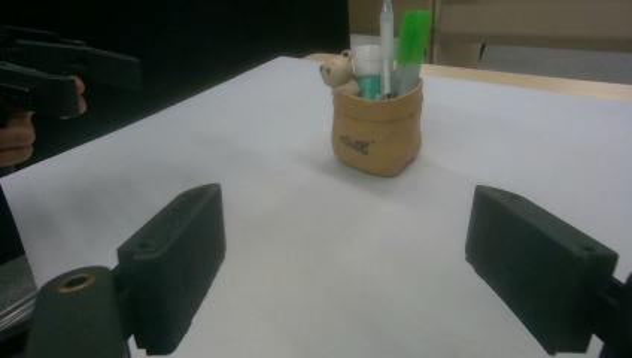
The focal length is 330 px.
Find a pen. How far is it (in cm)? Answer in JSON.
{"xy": [385, 39], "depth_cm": 27.8}
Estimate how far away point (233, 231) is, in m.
0.28
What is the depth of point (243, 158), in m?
0.37
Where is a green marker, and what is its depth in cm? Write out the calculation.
Position in the image: (418, 18)
Edge pixels: (398, 50), (423, 55)
Span in the image = sqrt((423 - 398)**2 + (55 - 50)**2) = 25 px
Physical span ~ 2.1 cm
Depth = focal length * physical span / span in the image = 330 * 2.1 / 25 = 27.7 cm
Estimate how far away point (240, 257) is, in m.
0.25
